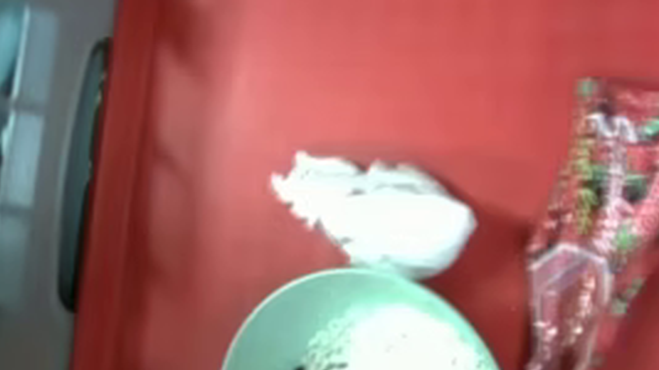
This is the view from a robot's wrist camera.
Cropping away the half of the image without the red snack wrapper at pixel (652, 139), which half would be kept, left or right? right
Taking max over x of the image's centre point and the red snack wrapper at pixel (652, 139), which would be picked, the centre or the object? the object
